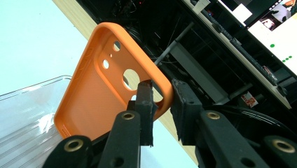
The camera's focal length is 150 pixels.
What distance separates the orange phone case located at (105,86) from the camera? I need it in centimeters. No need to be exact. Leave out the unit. 12
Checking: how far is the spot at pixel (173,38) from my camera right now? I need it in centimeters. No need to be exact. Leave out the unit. 172
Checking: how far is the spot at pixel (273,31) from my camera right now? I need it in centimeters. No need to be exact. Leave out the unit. 113
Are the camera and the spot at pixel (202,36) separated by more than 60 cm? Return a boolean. True
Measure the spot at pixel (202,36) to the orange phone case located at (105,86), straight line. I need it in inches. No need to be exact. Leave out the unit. 62
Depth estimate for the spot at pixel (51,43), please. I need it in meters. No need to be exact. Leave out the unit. 0.26
